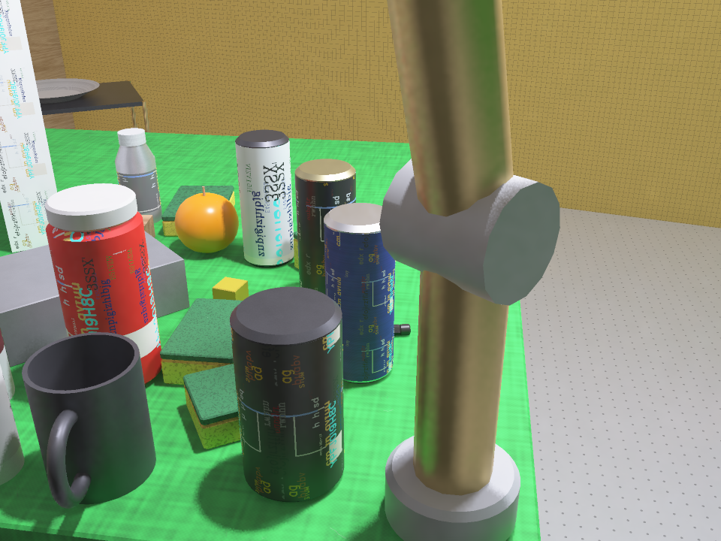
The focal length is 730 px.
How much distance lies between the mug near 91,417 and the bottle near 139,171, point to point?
Roughly 0.462 m

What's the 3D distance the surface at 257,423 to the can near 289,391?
Roughly 0.033 m

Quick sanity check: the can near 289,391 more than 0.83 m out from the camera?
No

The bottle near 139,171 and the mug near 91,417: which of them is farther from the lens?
The bottle

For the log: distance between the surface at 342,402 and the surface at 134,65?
Roughly 3.952 m

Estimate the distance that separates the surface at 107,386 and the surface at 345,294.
Roughly 0.182 m

